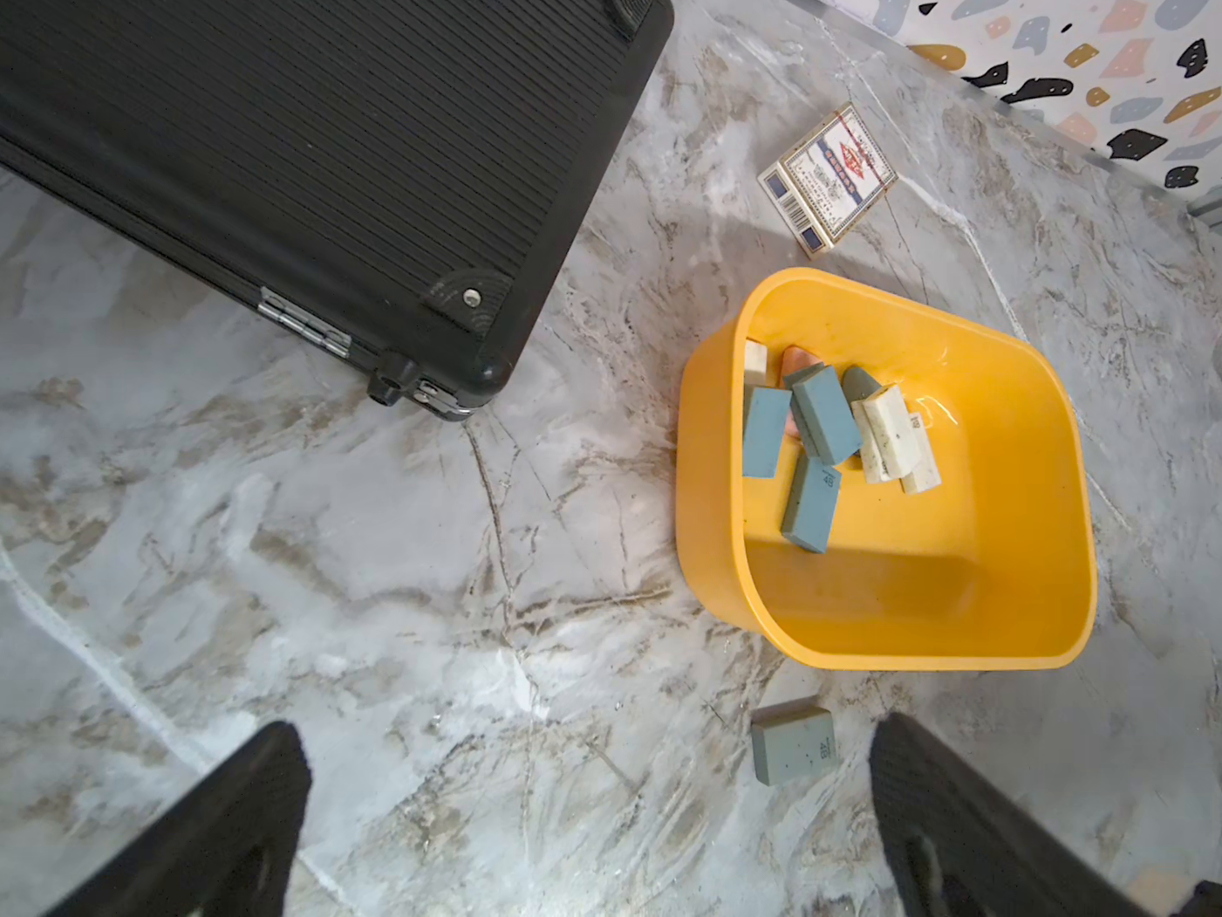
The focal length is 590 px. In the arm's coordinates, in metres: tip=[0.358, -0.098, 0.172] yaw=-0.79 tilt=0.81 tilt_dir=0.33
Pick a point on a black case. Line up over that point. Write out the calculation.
Black case: pixel (322, 75)
Spot straight below the gripper: (421, 641)
Gap right in the image: about -0.056 m
Gap up in the image: about 0.178 m
Image right, in the arm's axes = (cos(yaw), sin(yaw)) = (cos(-0.79), sin(-0.79)) = (0.704, -0.710)
Image up, in the arm's axes = (-sin(yaw), cos(yaw)) = (0.710, 0.704)
Move = gap right * image right + gap up * image up = -0.056 * (0.704, -0.710) + 0.178 * (0.710, 0.704) = (0.087, 0.165) m
New position = tip + move = (0.358, -0.098) + (0.087, 0.165) = (0.445, 0.067) m
Length of the move = sqrt(0.087^2 + 0.165^2) = 0.187 m
Already lined up (within 0.02 m)? 0.187 >= 0.02, so no
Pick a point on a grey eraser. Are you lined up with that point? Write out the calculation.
Grey eraser: pixel (793, 740)
Spot straight below the gripper: (421, 641)
Gap right in the image: about 0.180 m
Gap up in the image: about -0.050 m
Image right, in the arm's axes = (cos(yaw), sin(yaw)) = (cos(-0.79), sin(-0.79)) = (0.704, -0.710)
Image up, in the arm's axes = (-sin(yaw), cos(yaw)) = (0.710, 0.704)
Move = gap right * image right + gap up * image up = 0.180 * (0.704, -0.710) + (-0.050) * (0.710, 0.704) = (0.091, -0.163) m
New position = tip + move = (0.358, -0.098) + (0.091, -0.163) = (0.449, -0.261) m
Length of the move = sqrt(0.091^2 + (-0.163)^2) = 0.187 m
Lined up (within 0.02 m)? 0.187 >= 0.02, so no
